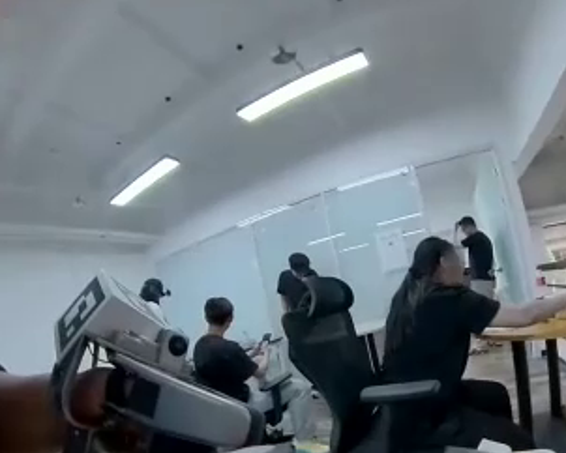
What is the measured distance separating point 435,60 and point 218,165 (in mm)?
3423

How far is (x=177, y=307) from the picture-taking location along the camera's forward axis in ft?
16.154

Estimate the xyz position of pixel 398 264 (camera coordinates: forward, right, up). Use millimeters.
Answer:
(3141, 1344, -414)

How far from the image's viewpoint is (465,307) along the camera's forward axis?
853 mm

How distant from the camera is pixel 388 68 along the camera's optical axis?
10.580 feet

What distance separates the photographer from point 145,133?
4.118 meters

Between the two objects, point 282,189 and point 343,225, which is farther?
point 282,189

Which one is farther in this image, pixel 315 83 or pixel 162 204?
pixel 162 204

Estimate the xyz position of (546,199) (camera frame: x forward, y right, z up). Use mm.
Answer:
(4230, 5034, 912)

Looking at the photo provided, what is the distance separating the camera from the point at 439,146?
3.119 metres

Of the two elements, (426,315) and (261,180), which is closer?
(426,315)

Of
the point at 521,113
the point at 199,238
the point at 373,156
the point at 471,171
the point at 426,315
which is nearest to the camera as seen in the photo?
the point at 426,315

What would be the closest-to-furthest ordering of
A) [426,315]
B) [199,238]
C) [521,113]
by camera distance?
[426,315], [521,113], [199,238]

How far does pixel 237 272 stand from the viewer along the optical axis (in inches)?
170.44

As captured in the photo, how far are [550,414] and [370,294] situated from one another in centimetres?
233.3

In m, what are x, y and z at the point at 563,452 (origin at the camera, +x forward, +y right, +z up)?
(0.684, 1.443, -1.108)

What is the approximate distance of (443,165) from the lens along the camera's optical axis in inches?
123.27

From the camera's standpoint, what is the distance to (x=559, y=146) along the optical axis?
13.037ft

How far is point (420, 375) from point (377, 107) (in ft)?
11.665

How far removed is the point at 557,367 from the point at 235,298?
4030 millimetres

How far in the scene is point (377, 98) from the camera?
3634 millimetres

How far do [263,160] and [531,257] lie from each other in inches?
149.22

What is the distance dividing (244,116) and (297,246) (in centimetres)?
173.7
